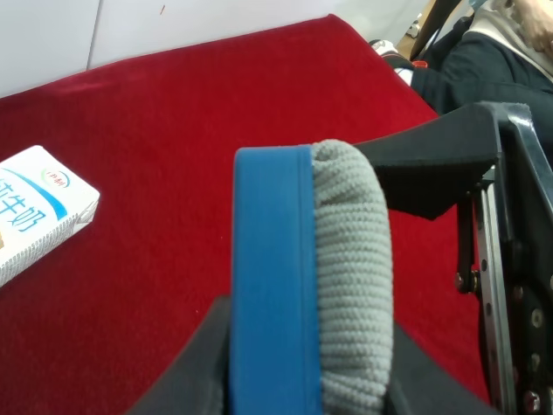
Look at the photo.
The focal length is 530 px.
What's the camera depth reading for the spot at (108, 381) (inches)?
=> ~14.7 inches
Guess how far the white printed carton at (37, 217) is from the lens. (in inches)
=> ~14.9 inches
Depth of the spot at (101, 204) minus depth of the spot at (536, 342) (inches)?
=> ~12.0 inches
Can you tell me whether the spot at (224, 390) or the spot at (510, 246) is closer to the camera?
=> the spot at (224, 390)
